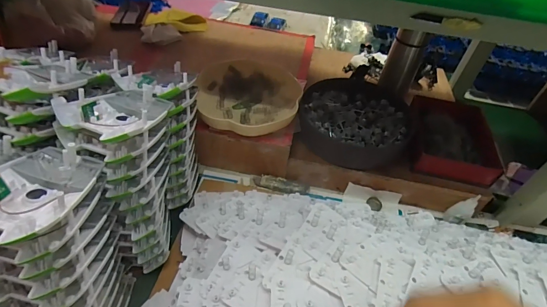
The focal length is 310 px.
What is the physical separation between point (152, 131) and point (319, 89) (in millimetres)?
377

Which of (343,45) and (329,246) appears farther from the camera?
(343,45)

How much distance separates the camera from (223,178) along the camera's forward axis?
596 millimetres

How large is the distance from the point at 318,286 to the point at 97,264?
0.242 metres

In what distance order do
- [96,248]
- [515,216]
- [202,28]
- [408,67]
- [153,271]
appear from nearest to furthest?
[96,248] → [153,271] → [515,216] → [408,67] → [202,28]

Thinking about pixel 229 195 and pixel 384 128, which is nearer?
pixel 229 195

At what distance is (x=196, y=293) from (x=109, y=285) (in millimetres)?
100

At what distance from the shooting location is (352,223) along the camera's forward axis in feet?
1.446

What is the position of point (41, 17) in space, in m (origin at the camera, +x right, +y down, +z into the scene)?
(-0.490, -0.288, 0.666)

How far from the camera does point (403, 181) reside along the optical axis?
0.549m

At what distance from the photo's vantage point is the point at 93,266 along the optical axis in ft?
1.076

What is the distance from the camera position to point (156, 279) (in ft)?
1.487

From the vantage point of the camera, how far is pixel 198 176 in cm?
58.9

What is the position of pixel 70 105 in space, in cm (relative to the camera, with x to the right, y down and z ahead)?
(-22.5, -5.4, 34.9)

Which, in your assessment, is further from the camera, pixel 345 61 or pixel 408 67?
pixel 345 61

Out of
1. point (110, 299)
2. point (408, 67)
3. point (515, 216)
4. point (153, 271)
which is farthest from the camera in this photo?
point (408, 67)

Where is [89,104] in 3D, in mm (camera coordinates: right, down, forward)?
(-203, -55, 348)

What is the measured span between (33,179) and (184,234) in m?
0.232

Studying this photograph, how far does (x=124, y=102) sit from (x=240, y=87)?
270 mm

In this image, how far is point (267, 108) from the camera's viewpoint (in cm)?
58.6

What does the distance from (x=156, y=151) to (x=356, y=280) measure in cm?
28.7

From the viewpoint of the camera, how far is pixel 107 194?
0.361 metres

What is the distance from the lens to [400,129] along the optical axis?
1.941 ft
